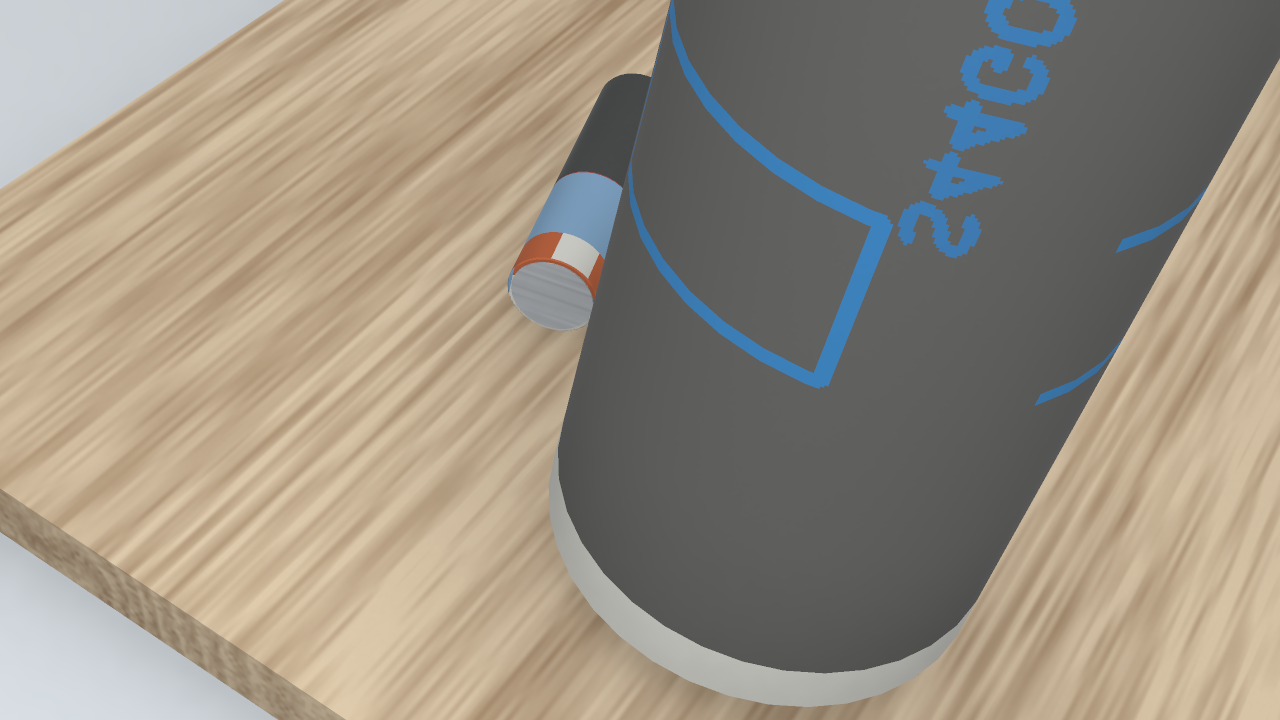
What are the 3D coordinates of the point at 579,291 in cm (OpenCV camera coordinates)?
(-0.9, -1.0, 27.5)

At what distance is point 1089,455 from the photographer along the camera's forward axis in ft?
0.941

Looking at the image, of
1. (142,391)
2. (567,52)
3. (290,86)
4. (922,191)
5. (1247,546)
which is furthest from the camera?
(567,52)

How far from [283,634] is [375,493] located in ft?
0.087

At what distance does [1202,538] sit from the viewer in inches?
11.01

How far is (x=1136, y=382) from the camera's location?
0.301 metres

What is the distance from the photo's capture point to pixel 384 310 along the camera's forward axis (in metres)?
0.278

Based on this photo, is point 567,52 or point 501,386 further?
point 567,52

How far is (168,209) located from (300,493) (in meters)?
0.058

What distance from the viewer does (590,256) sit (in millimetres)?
276

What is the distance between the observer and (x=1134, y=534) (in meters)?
0.277

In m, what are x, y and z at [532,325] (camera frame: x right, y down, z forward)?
(-0.016, -0.005, 0.282)

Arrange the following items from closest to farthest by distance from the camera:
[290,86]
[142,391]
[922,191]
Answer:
[922,191] → [142,391] → [290,86]

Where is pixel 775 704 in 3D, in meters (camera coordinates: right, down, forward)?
(0.017, 0.044, 0.236)

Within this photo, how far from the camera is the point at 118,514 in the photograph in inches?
9.59

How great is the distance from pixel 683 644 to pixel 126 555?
0.240ft

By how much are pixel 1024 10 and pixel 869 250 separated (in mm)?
31

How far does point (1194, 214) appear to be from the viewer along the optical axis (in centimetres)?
33.4

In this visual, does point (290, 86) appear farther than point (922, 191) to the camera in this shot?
Yes

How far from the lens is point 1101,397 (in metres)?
0.296

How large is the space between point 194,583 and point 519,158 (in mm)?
101

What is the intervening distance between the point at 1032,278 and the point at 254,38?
17.6cm
